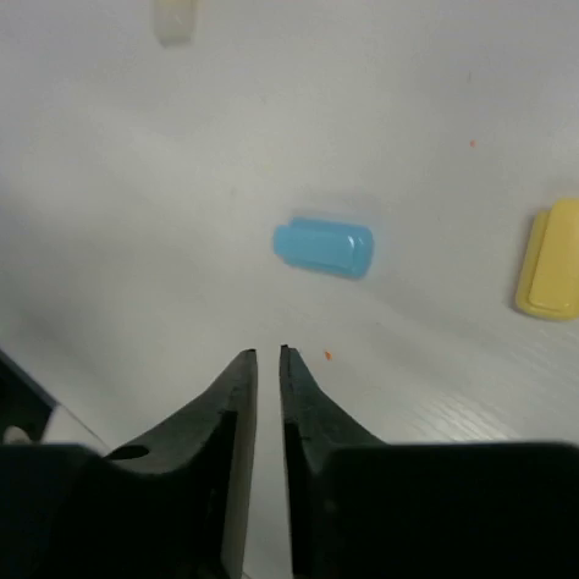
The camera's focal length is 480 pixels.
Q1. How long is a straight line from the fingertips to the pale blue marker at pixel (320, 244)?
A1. 9.0 cm

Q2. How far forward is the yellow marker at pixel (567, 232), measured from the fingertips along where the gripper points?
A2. 5.0 cm

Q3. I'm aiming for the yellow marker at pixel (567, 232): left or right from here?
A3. Right

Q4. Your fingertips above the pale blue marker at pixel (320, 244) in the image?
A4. No

